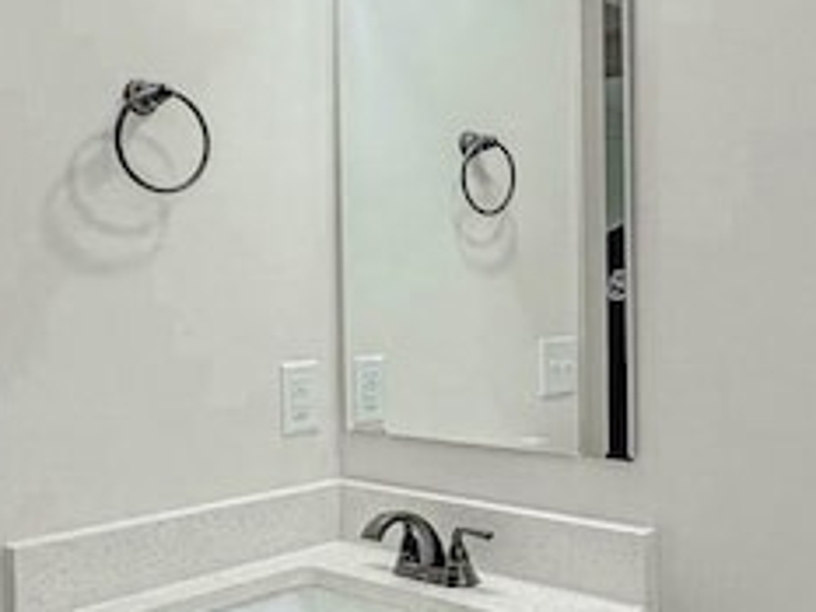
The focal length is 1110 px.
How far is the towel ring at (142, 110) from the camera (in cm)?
157.1
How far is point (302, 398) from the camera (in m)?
1.821
